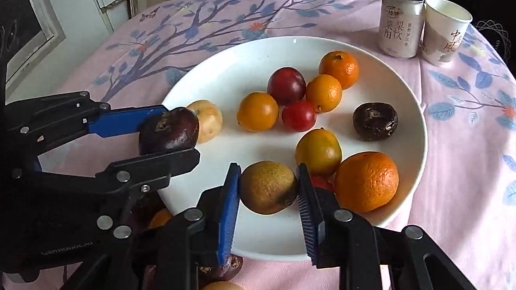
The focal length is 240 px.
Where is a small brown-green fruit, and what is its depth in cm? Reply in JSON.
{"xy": [269, 187], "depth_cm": 10.7}
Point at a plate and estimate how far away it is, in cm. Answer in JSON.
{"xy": [410, 125], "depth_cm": 18.8}
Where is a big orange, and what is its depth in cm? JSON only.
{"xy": [367, 181], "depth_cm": 13.9}
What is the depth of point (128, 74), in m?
0.356
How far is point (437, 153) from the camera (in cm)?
18.8
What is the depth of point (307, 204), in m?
0.090
